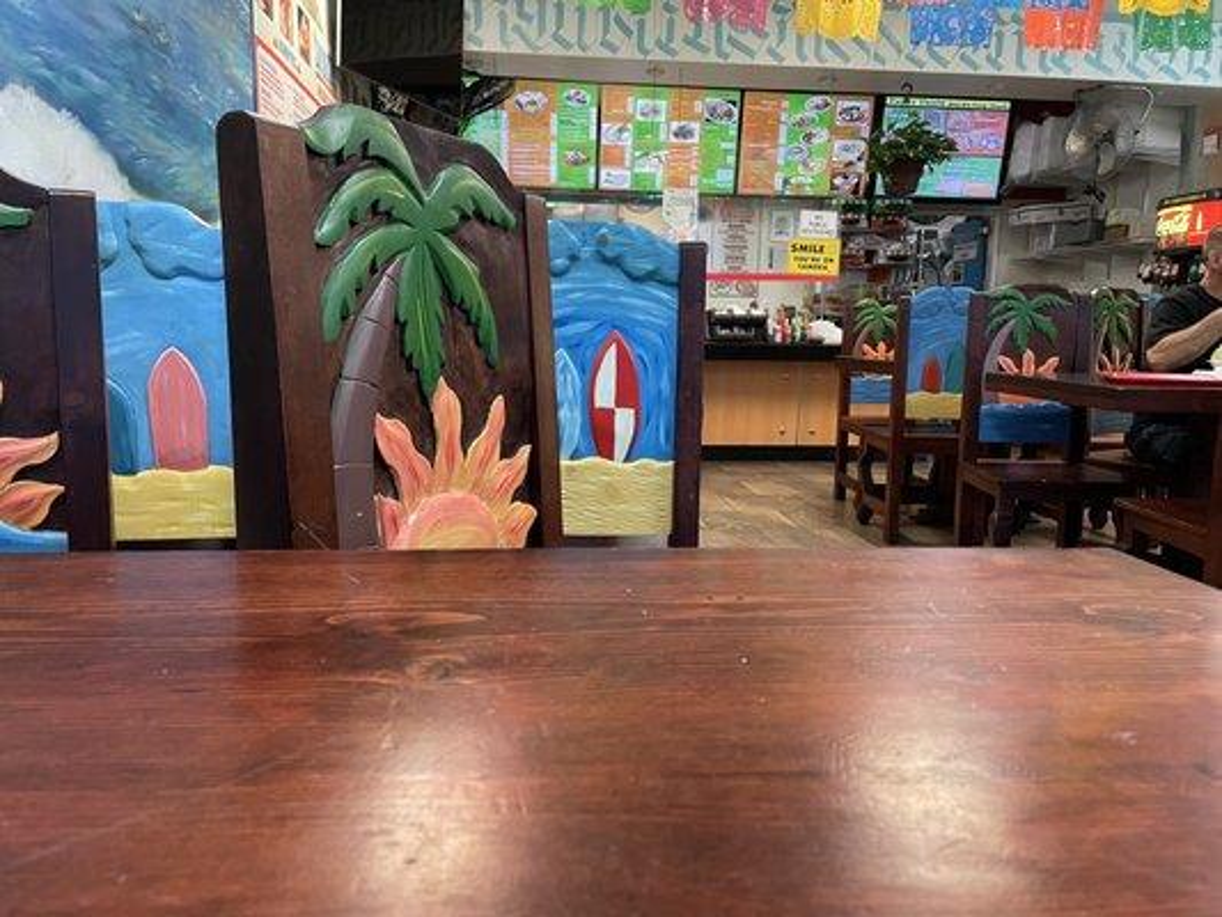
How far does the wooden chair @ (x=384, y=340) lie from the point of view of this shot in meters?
Approximately 1.40 m.
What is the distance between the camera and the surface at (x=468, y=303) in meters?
Approximately 1.47 m.
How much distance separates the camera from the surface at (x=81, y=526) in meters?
Approximately 1.44 m.
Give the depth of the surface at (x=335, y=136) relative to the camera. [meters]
Approximately 1.37 m.
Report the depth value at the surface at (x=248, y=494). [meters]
Approximately 1.31 m.
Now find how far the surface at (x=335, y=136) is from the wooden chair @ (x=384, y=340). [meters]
Approximately 0.23 m.
